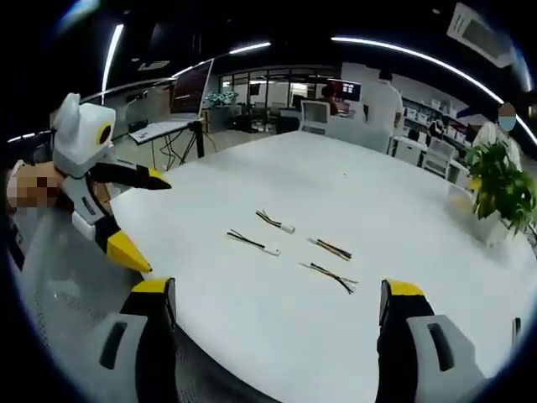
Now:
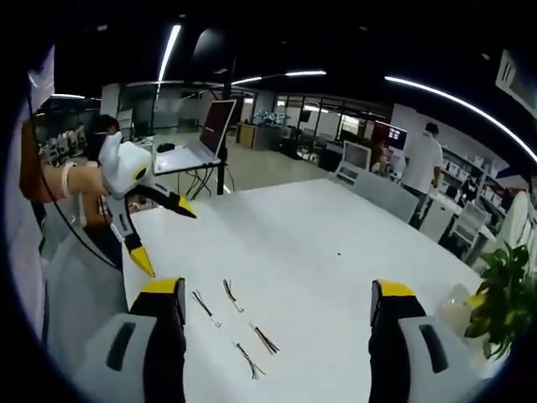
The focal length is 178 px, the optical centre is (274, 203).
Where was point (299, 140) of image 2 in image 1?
[252, 114]
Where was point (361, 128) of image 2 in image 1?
[310, 92]
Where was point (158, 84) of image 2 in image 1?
[101, 95]
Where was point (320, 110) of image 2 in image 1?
[268, 82]
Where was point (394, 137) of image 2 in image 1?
[349, 91]
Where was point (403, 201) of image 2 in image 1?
[376, 137]
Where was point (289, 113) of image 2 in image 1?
[237, 91]
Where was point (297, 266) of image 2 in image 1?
[316, 187]
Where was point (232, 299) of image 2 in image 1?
[277, 224]
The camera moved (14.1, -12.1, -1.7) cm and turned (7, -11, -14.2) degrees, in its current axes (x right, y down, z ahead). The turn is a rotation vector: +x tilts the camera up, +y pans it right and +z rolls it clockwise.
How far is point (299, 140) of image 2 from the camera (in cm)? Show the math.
Match in image 1: (252, 114)
Lens distortion: too large to triangulate
Depth by eye ~ 526.5 cm
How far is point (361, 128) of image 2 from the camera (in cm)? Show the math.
Match in image 1: (310, 92)
Lens distortion: too large to triangulate
Depth by eye ~ 474.3 cm
